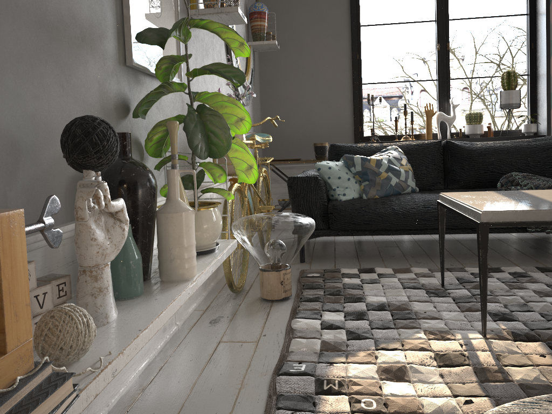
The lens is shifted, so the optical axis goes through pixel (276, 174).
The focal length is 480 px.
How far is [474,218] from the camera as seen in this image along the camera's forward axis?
1.88m

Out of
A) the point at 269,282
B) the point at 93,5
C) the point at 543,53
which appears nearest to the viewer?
the point at 93,5

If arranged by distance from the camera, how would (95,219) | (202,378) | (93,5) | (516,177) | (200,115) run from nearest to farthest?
(95,219)
(93,5)
(202,378)
(200,115)
(516,177)

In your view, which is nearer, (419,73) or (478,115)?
(478,115)

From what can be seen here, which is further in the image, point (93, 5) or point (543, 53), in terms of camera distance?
point (543, 53)

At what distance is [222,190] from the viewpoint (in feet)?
6.16

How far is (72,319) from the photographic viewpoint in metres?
0.88

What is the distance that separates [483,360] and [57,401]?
1.41 metres

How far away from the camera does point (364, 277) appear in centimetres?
273

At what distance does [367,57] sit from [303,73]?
104ft

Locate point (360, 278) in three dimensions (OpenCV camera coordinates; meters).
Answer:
(0.48, 0.59, 2.72)

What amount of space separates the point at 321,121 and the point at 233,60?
1.55 metres

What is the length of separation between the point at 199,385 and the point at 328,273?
4.47 ft

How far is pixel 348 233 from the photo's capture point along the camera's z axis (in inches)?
122

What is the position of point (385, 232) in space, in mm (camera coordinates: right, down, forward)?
(705, 373, 3082)

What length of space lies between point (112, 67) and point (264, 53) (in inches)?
131

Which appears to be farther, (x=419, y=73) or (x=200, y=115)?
(x=419, y=73)

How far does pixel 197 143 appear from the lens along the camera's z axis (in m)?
1.65

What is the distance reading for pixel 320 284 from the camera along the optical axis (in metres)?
2.60

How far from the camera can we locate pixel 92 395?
2.68ft

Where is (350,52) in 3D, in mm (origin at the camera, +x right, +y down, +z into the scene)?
(729, -1204, 4691)

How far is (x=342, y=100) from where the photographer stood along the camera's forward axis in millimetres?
4731

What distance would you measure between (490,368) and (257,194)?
1.87m
